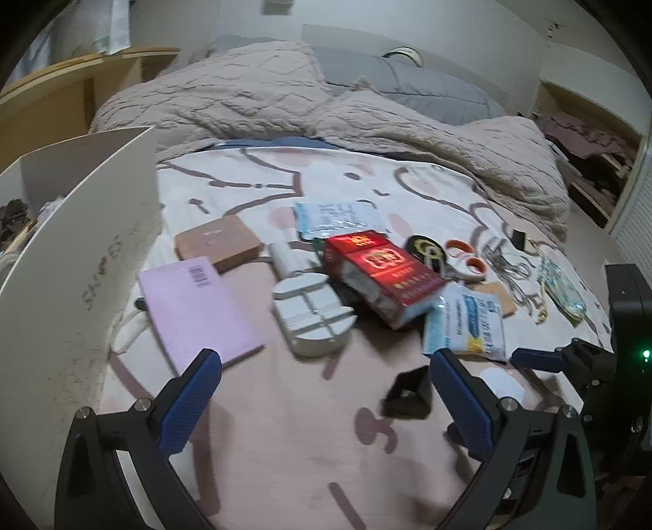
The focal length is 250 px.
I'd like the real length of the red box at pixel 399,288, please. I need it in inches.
Approx. 3.6 in

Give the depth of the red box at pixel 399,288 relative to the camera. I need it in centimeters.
Approx. 15.9 cm

